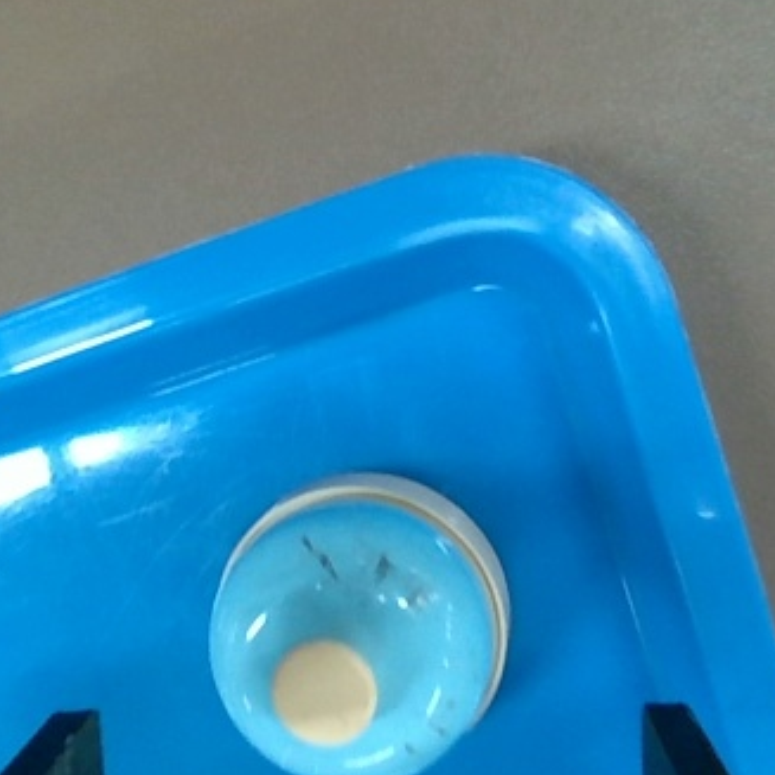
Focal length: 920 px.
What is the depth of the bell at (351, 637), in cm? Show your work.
True size ≈ 6.3 cm
Edges: (248, 741), (470, 520)
Apparent size = sqrt((470 - 248)^2 + (741 - 520)^2) = 313 px
Distance = focal length * true size / apparent size = 920 * 6.3 / 313 = 18.5 cm
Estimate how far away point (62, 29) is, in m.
0.209
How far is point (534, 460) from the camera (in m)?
0.203
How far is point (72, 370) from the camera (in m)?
0.188
